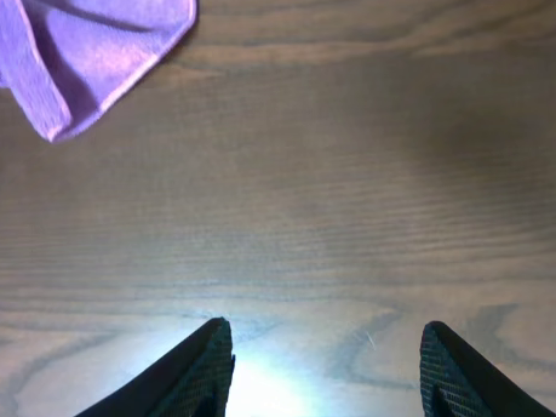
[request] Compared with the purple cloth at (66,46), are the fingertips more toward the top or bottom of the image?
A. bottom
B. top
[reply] A
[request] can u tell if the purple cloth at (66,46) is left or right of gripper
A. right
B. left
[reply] B
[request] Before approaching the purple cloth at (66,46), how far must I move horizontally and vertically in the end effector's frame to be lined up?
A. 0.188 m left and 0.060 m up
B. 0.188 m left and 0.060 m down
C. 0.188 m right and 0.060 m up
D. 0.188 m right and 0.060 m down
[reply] A
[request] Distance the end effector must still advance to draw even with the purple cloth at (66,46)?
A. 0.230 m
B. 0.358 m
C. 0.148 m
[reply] A
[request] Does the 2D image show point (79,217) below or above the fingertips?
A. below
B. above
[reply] B
